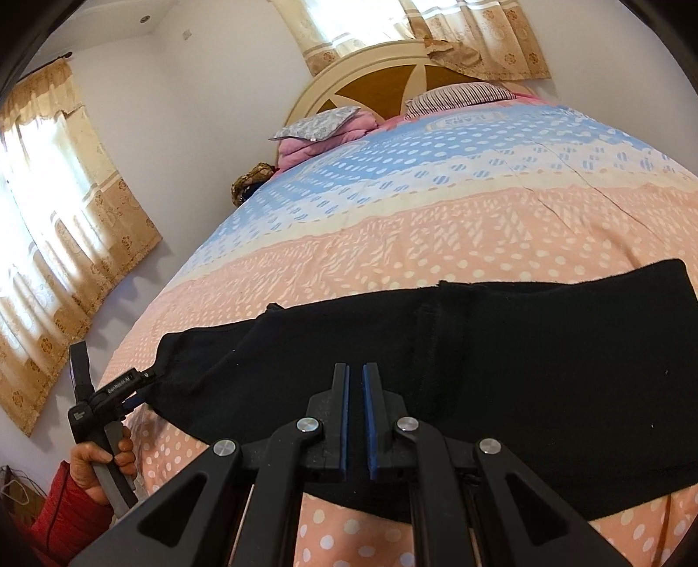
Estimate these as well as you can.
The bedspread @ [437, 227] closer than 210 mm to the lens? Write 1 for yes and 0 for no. 0
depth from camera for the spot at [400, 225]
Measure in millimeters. 355 mm
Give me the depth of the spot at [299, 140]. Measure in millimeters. 1428 mm
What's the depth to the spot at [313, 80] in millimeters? 1588 mm
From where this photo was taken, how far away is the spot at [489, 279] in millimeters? 211 mm
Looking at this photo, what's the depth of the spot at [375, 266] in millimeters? 297 mm
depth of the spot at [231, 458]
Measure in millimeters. 58 mm
